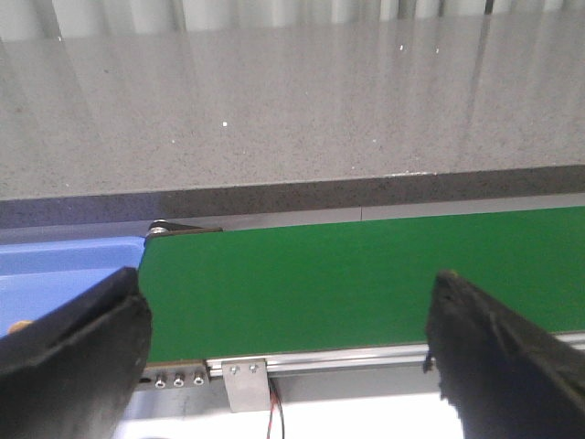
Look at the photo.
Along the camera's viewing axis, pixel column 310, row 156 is 21 inches out.
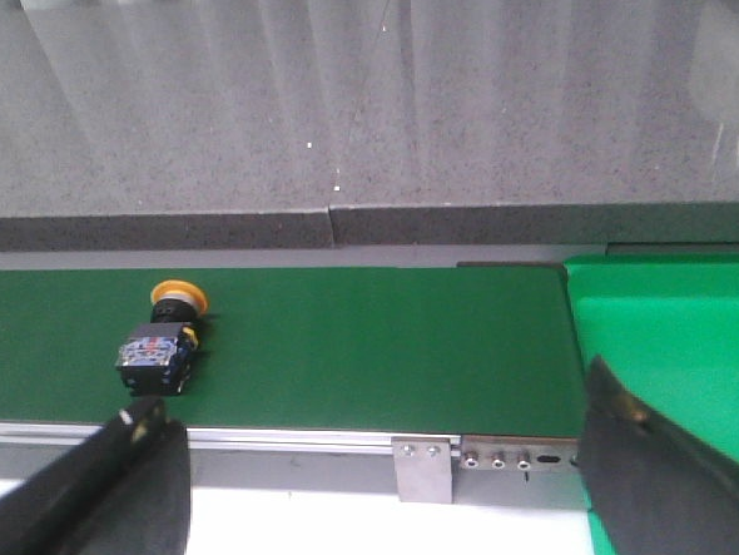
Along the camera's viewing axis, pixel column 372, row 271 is 18 inches out.
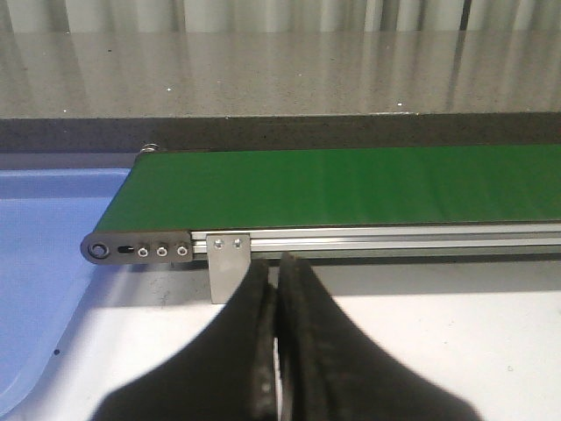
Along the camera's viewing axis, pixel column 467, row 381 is 12 inches out.
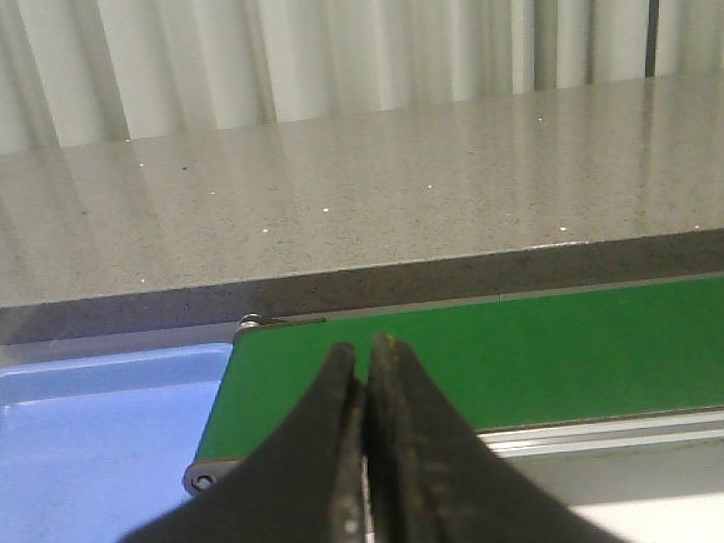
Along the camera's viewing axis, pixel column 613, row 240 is 21 inches out.
